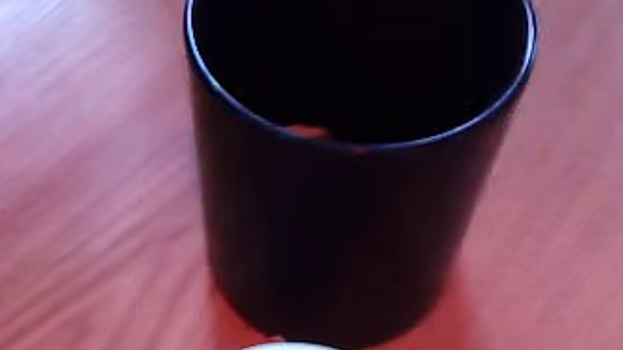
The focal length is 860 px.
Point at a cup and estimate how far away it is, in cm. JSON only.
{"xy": [360, 36], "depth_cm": 25.1}
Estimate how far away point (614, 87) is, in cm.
31.8
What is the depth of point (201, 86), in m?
0.198
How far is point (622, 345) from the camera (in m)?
0.265
